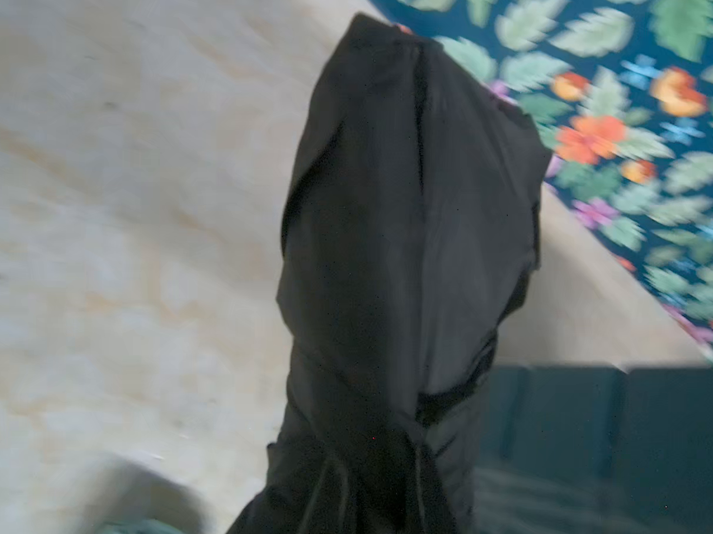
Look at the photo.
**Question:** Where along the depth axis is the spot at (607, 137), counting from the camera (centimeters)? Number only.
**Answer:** 46.8

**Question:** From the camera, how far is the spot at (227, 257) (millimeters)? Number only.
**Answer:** 299

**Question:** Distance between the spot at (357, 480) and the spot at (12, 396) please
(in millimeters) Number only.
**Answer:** 236

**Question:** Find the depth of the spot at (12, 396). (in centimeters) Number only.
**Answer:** 23.1

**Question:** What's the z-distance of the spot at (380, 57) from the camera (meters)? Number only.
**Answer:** 0.095

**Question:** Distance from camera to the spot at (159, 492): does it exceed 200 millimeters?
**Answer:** Yes.

